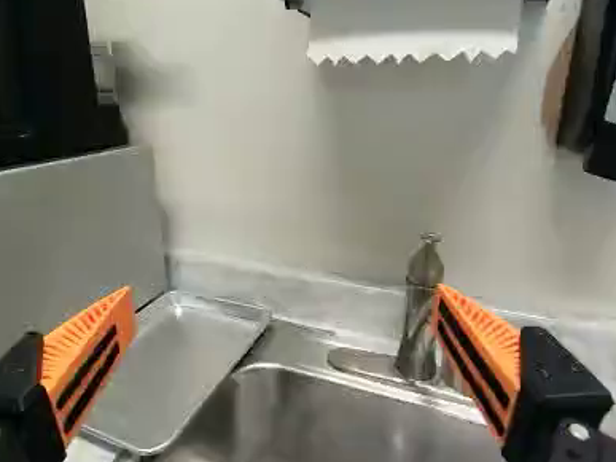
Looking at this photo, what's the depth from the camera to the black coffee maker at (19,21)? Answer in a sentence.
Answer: The depth at the black coffee maker at (19,21) is 440 millimeters.
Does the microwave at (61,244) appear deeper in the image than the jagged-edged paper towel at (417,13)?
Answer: yes
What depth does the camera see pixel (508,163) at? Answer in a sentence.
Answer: From the lens, pixel (508,163) is about 560 millimeters away.
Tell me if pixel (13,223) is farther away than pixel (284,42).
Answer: no
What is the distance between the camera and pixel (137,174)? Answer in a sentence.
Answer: In this image, the depth of pixel (137,174) is roughly 635 millimeters.
